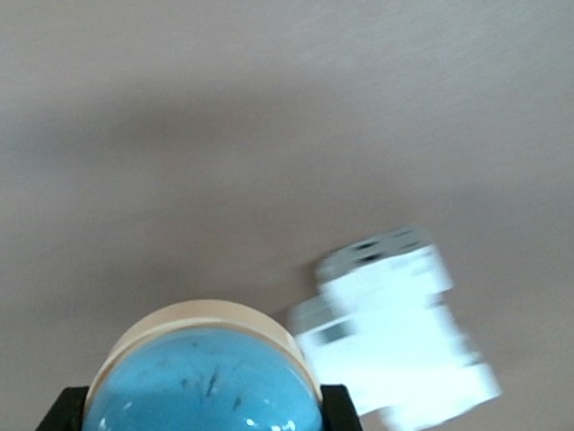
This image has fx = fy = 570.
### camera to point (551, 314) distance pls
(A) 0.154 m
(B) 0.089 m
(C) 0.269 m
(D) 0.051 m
C

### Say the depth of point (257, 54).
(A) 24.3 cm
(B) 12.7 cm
A

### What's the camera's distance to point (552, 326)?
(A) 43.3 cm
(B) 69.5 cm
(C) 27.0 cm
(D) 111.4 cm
C

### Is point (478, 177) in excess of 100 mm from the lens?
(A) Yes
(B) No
A

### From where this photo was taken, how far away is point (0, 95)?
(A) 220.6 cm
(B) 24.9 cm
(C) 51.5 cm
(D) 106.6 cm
B

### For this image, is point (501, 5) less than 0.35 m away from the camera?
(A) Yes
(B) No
A

